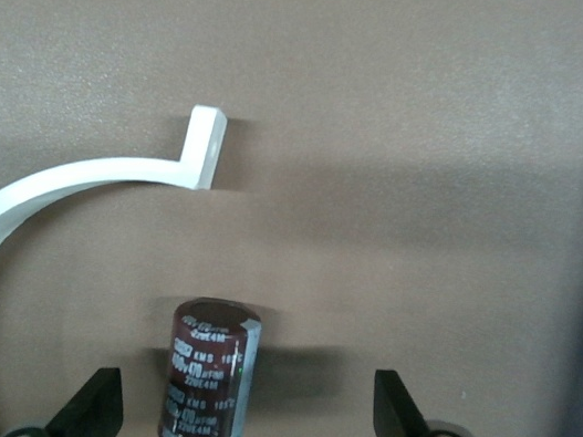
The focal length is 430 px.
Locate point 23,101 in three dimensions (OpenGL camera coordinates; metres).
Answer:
(-0.093, 0.041, -0.145)

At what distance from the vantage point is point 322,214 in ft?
0.510

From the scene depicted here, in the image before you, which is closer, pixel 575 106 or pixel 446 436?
pixel 446 436

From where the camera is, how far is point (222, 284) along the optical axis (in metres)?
0.158

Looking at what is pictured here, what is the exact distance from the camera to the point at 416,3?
0.146 metres

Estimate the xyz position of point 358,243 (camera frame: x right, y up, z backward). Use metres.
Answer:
(0.024, -0.009, -0.157)

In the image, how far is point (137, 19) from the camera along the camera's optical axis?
14.3 cm

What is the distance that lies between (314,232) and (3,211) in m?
0.100

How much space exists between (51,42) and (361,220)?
12.3 cm

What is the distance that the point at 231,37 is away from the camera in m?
0.145

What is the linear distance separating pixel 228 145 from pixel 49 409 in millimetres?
125

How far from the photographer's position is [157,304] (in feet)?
0.518

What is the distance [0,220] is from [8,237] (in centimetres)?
2.4

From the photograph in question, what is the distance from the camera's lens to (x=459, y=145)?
0.154 meters

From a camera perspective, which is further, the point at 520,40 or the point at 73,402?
the point at 520,40

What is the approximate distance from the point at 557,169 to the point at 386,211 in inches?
2.45

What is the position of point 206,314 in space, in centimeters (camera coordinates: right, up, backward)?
(-2.9, -3.2, -14.2)

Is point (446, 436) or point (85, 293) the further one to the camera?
point (85, 293)

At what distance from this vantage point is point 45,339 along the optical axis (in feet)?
0.517

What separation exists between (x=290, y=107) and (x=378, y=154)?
0.035 meters

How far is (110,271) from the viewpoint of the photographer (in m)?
0.155
